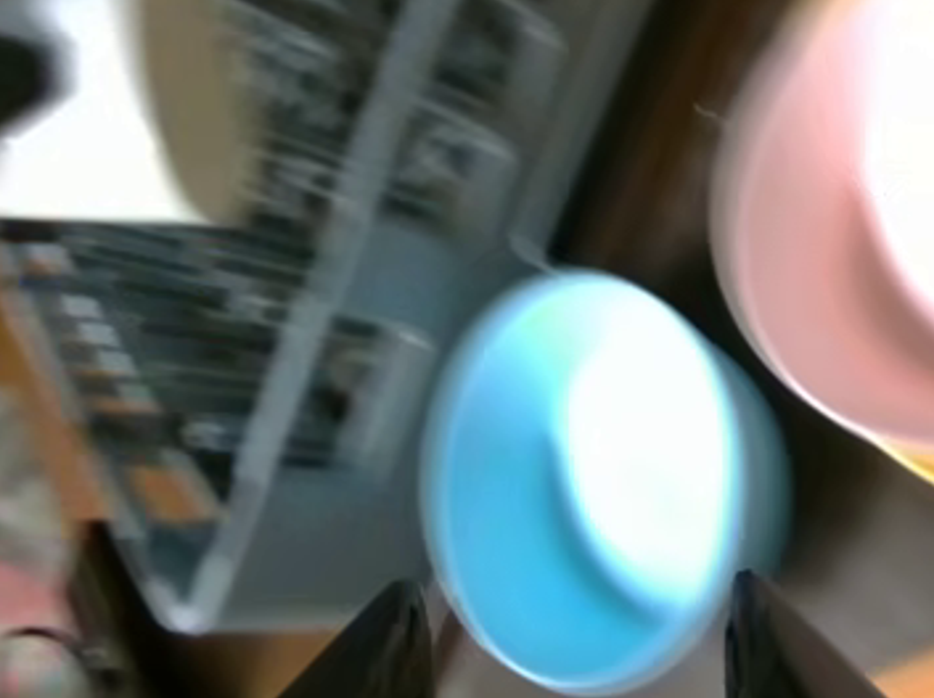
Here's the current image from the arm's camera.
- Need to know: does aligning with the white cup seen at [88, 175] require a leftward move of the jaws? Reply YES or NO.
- YES
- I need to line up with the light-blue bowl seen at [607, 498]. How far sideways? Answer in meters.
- right: 0.015 m
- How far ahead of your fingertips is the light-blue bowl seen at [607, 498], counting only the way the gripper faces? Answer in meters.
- around 0.176 m
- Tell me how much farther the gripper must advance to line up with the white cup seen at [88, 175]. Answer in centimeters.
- around 13.8 cm
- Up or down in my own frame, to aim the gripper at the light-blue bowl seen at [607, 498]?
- down
